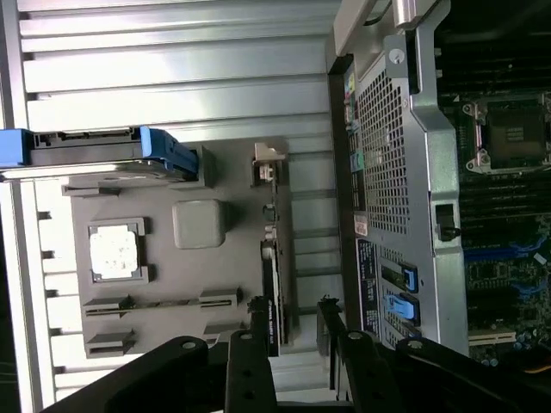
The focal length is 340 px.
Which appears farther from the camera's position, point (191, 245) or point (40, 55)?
point (40, 55)

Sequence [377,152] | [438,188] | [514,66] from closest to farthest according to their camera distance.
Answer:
[438,188]
[377,152]
[514,66]

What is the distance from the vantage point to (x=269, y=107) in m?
0.340

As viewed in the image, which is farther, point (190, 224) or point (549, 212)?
point (549, 212)

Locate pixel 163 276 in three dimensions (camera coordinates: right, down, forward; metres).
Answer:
(-0.111, 0.066, 0.335)

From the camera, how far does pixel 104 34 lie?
0.336 meters

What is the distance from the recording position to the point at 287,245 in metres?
0.343

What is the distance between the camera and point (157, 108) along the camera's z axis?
339 millimetres

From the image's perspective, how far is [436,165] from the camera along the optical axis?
0.177 meters

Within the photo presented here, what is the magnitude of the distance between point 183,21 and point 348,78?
174 mm

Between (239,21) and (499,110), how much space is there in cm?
27.0

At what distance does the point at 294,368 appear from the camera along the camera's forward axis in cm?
34.7

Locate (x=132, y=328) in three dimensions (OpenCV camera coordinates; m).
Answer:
(-0.142, 0.117, 0.334)

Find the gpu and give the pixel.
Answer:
(269, 292)

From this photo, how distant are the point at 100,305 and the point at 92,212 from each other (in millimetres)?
90

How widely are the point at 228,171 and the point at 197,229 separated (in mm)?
148

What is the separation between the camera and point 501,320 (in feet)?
1.092

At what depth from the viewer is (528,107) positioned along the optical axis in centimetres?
32.7
